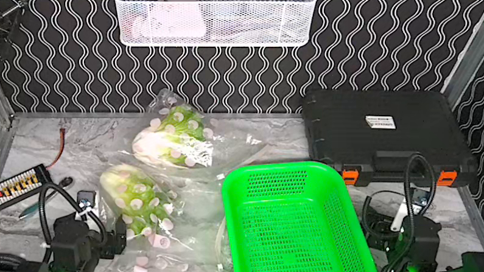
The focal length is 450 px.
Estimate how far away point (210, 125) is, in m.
1.102
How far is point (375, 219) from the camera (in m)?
0.884
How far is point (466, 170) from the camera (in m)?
1.025
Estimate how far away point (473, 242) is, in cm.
99.3
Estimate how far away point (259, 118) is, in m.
1.247
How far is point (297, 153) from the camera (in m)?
1.156
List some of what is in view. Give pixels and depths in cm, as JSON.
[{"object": "black tool case", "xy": [374, 137], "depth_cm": 110.1}]
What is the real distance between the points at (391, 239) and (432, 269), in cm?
10.6
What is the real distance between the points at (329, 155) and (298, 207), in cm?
13.9
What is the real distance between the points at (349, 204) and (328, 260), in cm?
13.0
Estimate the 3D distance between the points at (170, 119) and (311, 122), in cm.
35.4
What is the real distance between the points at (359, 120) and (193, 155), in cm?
41.9
